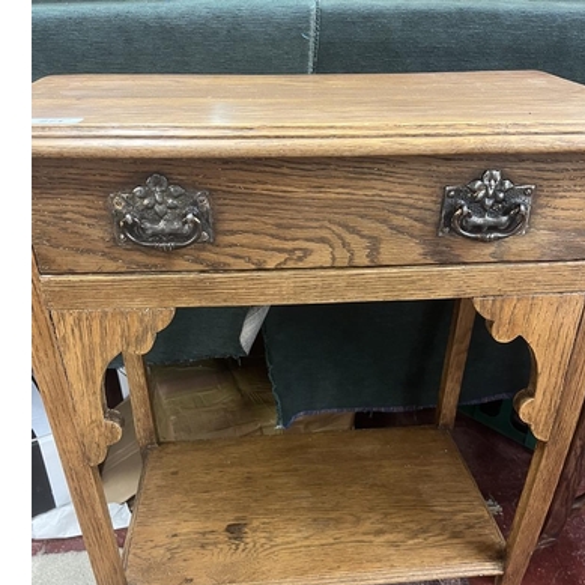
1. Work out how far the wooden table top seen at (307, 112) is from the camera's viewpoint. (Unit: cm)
Roughly 91.4 cm from the viewpoint.
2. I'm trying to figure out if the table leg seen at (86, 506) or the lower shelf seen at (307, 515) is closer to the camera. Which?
The closer one is the table leg.
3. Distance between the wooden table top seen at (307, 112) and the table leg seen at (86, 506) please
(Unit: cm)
roughly 47.5 cm
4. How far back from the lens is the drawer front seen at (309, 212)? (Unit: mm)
I'd estimate 903 mm.
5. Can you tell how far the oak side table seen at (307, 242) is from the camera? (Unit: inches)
Around 36.1 in.
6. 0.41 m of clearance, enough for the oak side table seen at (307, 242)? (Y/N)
N
